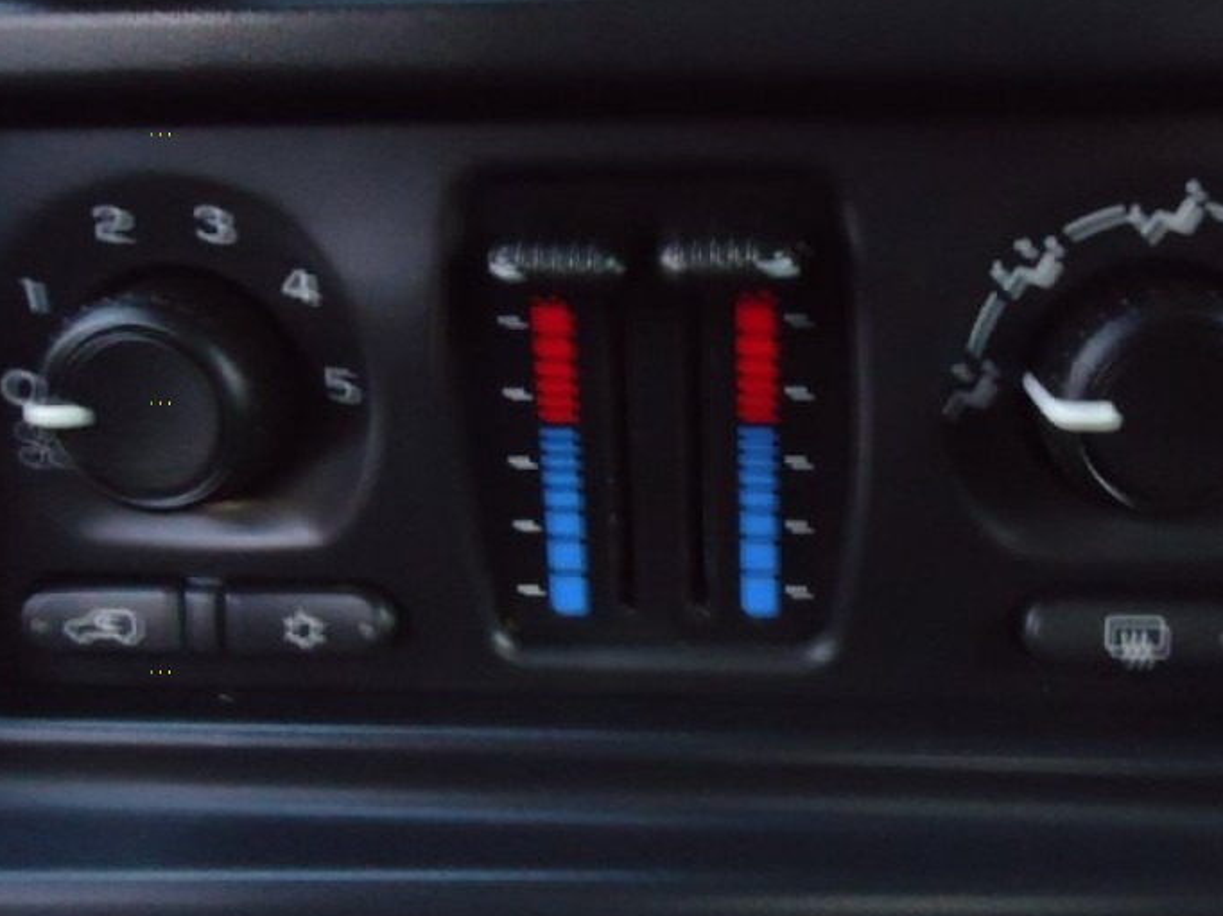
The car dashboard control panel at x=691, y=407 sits 294 mm from the camera.
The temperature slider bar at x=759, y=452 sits 294 mm from the camera.
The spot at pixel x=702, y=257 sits 281 mm from the camera.
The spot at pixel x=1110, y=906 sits 295 mm from the camera.
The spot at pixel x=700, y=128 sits 282 mm from the camera.
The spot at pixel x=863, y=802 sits 301 mm from the camera.
